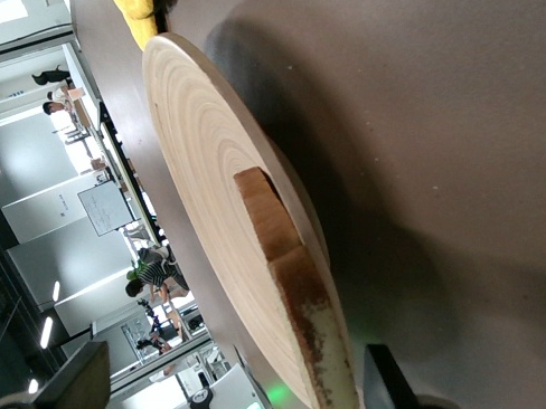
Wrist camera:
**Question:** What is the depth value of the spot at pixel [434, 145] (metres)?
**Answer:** 0.158 metres

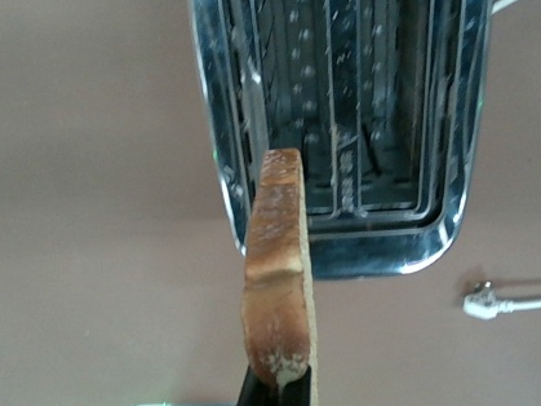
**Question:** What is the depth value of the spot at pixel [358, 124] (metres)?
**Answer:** 0.279 metres

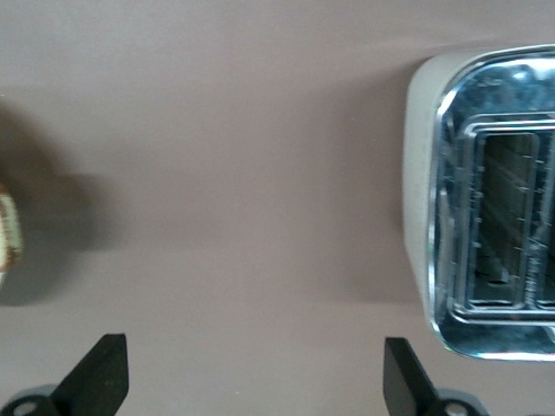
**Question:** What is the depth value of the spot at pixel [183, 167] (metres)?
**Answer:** 0.536 metres

